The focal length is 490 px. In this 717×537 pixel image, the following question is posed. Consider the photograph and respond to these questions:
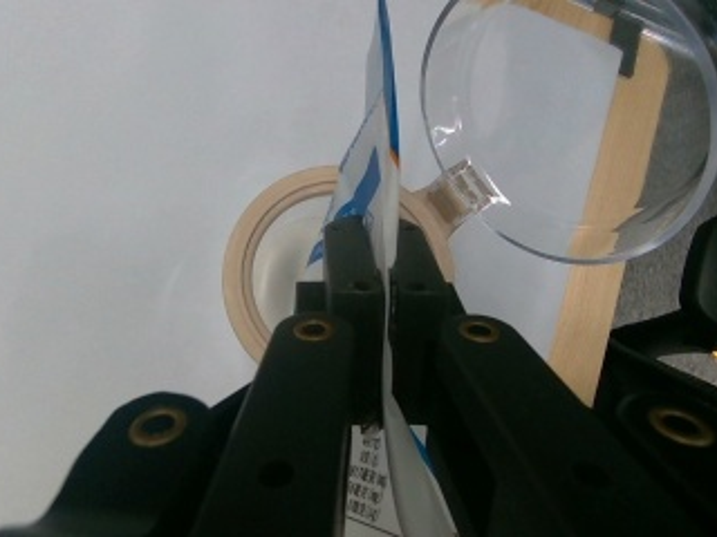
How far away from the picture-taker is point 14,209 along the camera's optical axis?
235 mm

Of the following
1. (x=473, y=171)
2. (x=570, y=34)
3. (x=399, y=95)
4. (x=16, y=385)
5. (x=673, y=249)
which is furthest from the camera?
(x=673, y=249)

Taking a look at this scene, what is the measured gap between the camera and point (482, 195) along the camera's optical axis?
15.9cm

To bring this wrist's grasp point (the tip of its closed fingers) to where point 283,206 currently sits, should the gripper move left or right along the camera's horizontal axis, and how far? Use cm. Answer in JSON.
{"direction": "left", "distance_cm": 2.6}

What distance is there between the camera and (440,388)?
8.0cm

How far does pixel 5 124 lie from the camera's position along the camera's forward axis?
241 millimetres

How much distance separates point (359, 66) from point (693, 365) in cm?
105.0

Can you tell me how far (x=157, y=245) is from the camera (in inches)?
9.68

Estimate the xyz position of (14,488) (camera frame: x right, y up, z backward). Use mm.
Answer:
(-159, -102, -216)

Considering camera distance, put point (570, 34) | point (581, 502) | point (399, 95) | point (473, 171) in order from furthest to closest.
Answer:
point (570, 34)
point (399, 95)
point (473, 171)
point (581, 502)

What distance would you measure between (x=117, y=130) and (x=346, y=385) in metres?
0.240

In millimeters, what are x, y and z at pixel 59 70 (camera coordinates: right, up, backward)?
(-160, 106, -250)

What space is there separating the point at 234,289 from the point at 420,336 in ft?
0.283

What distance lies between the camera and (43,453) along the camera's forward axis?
0.723ft

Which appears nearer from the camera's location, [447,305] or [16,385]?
[447,305]

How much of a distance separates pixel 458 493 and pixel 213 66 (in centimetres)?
26.1

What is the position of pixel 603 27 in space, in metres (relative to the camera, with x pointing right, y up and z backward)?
(0.158, 0.156, -0.320)

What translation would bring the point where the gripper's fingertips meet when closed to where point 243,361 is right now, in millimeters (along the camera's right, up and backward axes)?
(-58, -52, -136)

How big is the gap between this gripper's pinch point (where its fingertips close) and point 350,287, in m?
0.020

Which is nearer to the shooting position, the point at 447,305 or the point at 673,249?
the point at 447,305

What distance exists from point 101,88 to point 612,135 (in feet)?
1.003

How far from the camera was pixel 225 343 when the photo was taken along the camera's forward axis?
0.800 feet

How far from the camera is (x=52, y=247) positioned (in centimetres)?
23.6

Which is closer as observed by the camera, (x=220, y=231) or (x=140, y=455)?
(x=140, y=455)

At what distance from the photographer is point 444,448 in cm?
7.9

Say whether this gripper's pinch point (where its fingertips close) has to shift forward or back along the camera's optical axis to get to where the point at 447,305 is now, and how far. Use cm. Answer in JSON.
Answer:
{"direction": "back", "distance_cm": 2.0}

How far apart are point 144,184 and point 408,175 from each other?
14.3 cm
